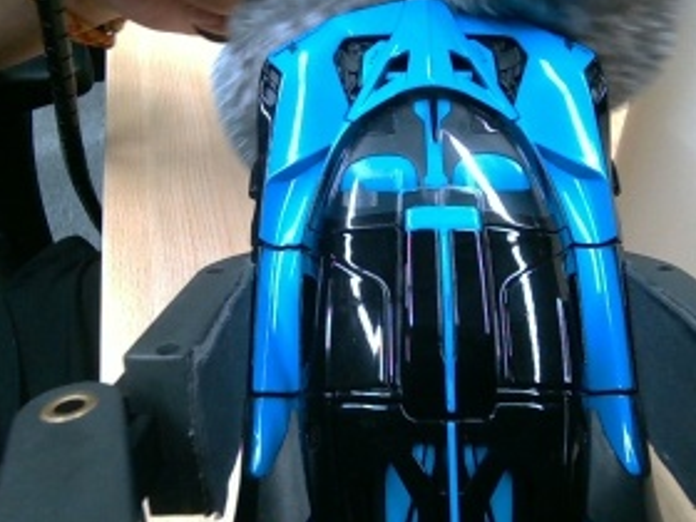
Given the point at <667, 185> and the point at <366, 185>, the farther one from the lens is the point at <667, 185>.
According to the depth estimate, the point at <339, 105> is 0.090 m from the camera.
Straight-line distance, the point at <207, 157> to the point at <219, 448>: 0.248 m.
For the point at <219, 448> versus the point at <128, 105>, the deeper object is the point at <128, 105>.
